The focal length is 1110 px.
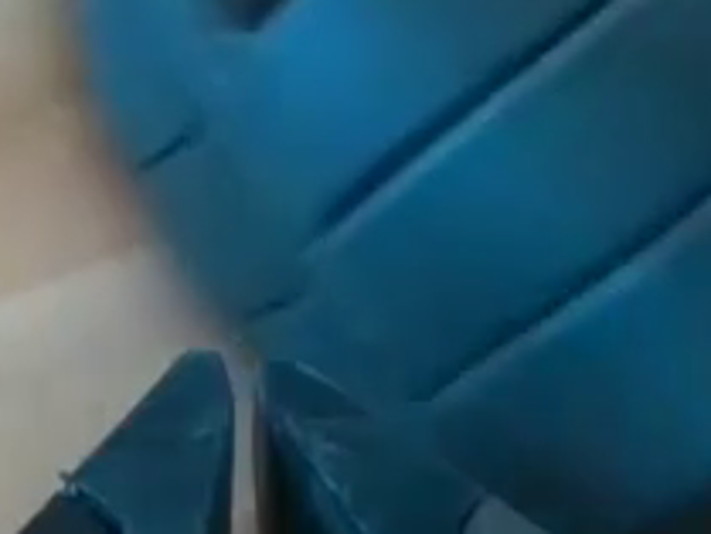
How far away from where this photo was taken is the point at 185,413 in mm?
89

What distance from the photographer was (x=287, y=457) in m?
0.087

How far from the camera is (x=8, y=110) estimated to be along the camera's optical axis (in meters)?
0.165

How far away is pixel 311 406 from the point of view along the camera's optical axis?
0.093 meters

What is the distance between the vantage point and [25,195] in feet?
0.532

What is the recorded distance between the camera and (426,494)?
7.7cm

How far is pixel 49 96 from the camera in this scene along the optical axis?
16.9cm

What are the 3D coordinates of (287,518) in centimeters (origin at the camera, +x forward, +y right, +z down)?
(8.8, -0.6, 2.0)

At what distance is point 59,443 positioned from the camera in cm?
15.4

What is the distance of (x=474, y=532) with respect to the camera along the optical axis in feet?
0.237
